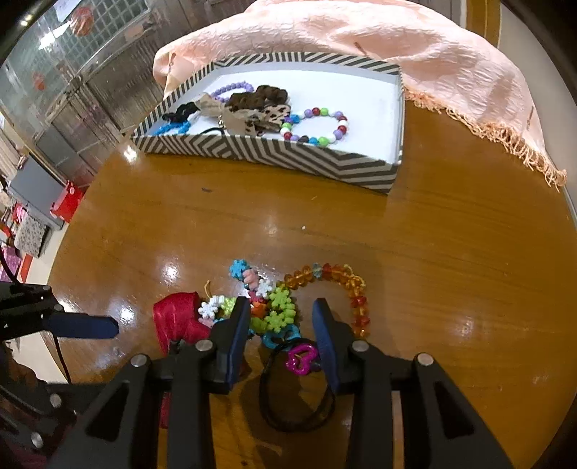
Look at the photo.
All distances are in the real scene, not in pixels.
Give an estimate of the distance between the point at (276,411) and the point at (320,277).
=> The distance is about 9.5 cm.
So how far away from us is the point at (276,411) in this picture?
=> Somewhere near 11.2 cm.
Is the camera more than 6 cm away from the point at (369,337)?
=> yes
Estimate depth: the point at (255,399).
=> 11.8 cm.
